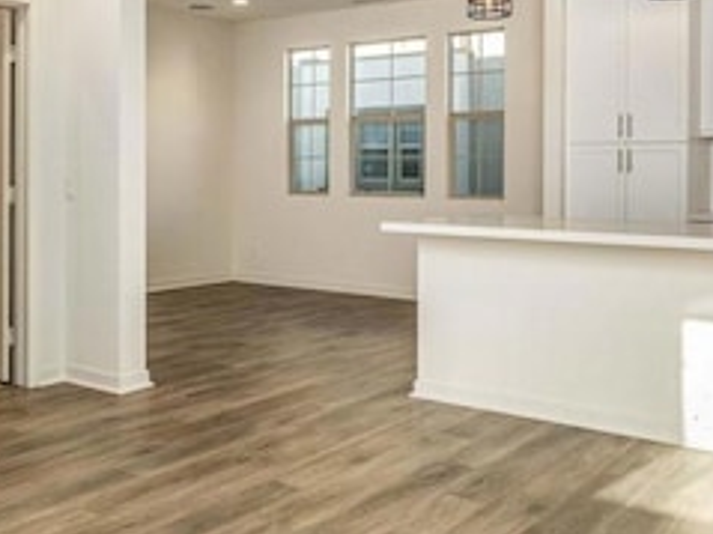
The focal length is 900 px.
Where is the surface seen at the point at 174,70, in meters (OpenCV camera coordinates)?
(-1.86, -2.01, 8.98)

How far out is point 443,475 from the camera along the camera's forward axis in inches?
143

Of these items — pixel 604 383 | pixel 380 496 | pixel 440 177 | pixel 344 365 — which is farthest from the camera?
pixel 440 177

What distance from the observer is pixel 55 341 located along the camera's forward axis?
509cm

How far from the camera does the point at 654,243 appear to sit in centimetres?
393

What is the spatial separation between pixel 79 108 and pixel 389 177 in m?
4.40

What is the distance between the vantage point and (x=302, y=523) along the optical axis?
312 cm

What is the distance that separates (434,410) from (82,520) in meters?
2.00

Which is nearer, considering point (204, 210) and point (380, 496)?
point (380, 496)

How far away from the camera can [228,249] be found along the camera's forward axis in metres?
9.86

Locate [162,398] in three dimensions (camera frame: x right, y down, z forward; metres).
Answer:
(-1.04, 0.69, 4.78)

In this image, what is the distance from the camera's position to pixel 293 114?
31.0 feet

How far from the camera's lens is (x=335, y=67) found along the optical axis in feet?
29.7

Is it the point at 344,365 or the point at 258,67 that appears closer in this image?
the point at 344,365

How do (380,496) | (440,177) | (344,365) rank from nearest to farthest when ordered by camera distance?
(380,496)
(344,365)
(440,177)

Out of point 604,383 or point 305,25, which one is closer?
point 604,383

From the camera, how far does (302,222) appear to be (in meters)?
9.36

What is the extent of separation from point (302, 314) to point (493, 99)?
2649 mm

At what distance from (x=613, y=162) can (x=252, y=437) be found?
11.2ft

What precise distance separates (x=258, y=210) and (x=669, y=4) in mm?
4999

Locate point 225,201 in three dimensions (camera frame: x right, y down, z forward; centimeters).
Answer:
(-145, -73, 976)

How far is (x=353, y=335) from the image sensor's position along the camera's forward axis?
6688 mm

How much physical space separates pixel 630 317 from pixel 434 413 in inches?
41.8
